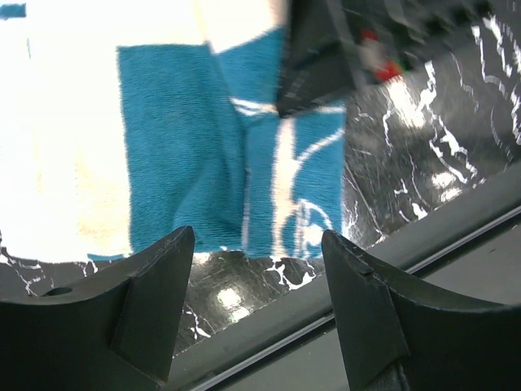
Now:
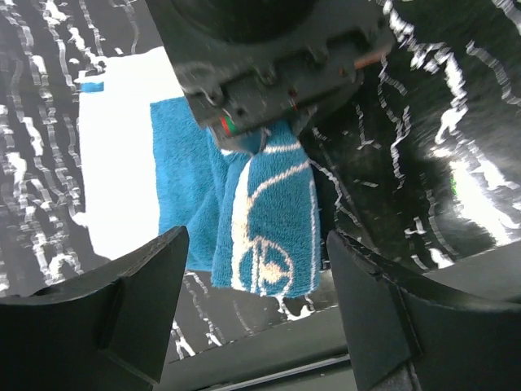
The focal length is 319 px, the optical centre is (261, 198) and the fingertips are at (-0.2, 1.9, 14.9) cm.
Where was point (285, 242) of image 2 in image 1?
[325, 203]
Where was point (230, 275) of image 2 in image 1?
[271, 242]
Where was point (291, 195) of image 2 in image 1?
[332, 158]
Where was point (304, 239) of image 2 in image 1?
[338, 201]
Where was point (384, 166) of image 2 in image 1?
[377, 136]
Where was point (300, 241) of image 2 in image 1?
[336, 203]
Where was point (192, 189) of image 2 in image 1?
[185, 158]
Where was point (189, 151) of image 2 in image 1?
[180, 113]
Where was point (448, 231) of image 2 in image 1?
[424, 189]
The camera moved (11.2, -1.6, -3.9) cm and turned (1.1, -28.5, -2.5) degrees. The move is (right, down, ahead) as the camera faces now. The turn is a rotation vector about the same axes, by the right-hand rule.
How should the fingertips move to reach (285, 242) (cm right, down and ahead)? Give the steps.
Same point in image 1: (325, 203)
Lens distortion: small
Corrected for the turn = (325, 203) rotated by (-1.1, 28.5, 2.5) degrees = (527, 219)
Parallax in x = 527 - 285 = 242 px
Pixels from centre = 527 - 261 = 266 px
Depth = (focal length · move right - pixels from centre · move ahead) / parallax = (319 · 11.2 - 266 · (-3.9)) / 242 = (3572.8 - (-1037.4)) / 242 = 4610.2 / 242 = 19.1 cm
Right of the camera = (x - centre x) · depth / focal length = (285 - 261) · 19.1 / 319 = 1.4 cm
Down from the camera = (y - centre y) · depth / focal length = (242 - 198) · 19.1 / 319 = 2.6 cm
Offset = (right, down, depth) - fingertips = (1.4, 2.6, 19.1) - (-0.2, 1.9, 14.9) = (1.6, 0.7, 4.2) cm
If I closed now, would that point be between the fingertips? no
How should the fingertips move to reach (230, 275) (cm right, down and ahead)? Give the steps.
Same point in image 1: (271, 242)
Lens distortion: small
Corrected for the turn = (271, 242) rotated by (-1.1, 28.5, 2.5) degrees = (445, 260)
Parallax in x = 445 - 230 = 215 px
Pixels from centre = 445 - 261 = 184 px
Depth = (focal length · move right - pixels from centre · move ahead) / parallax = (319 · 11.2 - 184 · (-3.9)) / 215 = (3572.8 - (-717.6)) / 215 = 4290.4 / 215 = 20.0 cm
Right of the camera = (x - centre x) · depth / focal length = (230 - 261) · 20.0 / 319 = -1.9 cm
Down from the camera = (y - centre y) · depth / focal length = (275 - 198) · 20.0 / 319 = 4.8 cm
Offset = (right, down, depth) - fingertips = (-1.9, 4.8, 20.0) - (-0.2, 1.9, 14.9) = (-1.7, 2.9, 5.1) cm
If I closed now, would that point be between the fingertips? no
